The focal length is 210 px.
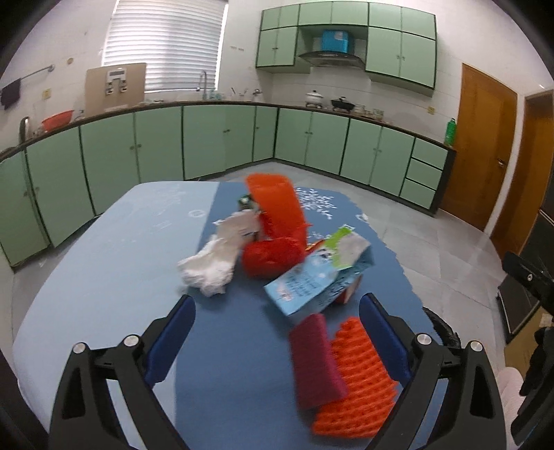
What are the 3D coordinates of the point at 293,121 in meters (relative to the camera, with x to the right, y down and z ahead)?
(0.207, -1.370, 2.292)

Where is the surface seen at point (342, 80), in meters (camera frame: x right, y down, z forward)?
(0.861, -2.024, 2.121)

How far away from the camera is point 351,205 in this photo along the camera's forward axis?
48.7 centimetres

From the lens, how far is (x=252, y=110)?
1.999 m

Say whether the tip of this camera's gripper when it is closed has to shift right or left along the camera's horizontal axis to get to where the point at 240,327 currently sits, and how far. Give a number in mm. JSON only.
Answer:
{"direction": "left", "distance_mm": 37}

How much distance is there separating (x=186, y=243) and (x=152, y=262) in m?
0.063

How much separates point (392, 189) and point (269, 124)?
161.5 cm

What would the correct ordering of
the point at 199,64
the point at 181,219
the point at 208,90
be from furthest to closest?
the point at 208,90 → the point at 199,64 → the point at 181,219

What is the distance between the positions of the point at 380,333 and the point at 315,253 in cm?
15.3

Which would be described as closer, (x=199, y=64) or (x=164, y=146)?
(x=164, y=146)

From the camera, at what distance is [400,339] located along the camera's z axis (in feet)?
0.219

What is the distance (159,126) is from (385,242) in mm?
1874

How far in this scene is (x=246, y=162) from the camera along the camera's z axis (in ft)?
7.535

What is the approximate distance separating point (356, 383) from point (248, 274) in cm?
17.6

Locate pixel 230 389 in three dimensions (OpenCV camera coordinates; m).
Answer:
(-0.041, 0.136, 0.147)

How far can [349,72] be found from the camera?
6.626 ft

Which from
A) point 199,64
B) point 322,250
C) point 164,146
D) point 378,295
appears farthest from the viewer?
point 199,64

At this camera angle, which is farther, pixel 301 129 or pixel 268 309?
pixel 301 129

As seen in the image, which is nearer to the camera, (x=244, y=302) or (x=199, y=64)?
(x=244, y=302)

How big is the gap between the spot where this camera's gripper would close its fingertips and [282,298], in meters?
0.079

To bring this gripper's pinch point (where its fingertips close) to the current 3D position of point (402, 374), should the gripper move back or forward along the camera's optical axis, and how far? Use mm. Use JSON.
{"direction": "back", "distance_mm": 74}

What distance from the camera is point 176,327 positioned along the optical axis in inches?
3.27

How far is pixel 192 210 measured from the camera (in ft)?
1.305

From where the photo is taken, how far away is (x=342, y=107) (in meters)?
2.053

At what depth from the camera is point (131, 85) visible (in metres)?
1.047

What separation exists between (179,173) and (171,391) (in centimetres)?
183.5

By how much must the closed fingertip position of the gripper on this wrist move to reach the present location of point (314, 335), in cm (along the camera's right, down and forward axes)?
(3.3, 5.3, 3.7)
